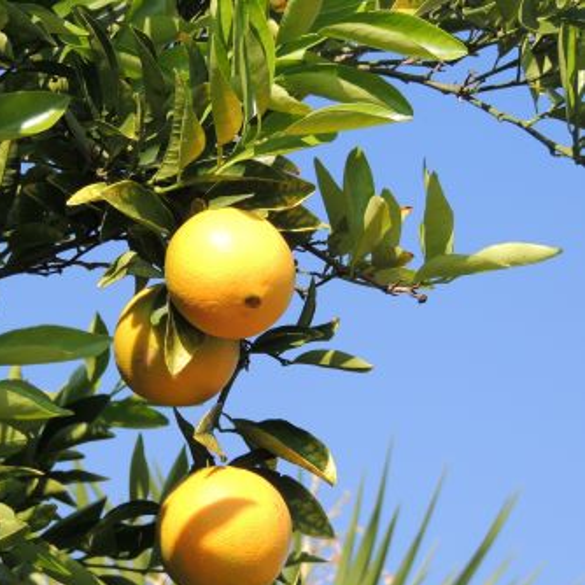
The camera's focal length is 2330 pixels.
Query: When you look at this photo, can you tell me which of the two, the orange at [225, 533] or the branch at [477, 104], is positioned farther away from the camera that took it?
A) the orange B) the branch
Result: B)
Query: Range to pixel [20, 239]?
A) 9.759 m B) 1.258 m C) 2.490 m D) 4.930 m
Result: B)
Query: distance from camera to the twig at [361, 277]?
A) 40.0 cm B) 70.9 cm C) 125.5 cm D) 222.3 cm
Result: C)
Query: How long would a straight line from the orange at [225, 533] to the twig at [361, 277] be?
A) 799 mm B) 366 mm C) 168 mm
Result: C)
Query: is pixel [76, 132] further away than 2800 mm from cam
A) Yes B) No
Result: B)
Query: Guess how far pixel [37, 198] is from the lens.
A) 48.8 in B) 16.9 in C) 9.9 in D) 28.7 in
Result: A)
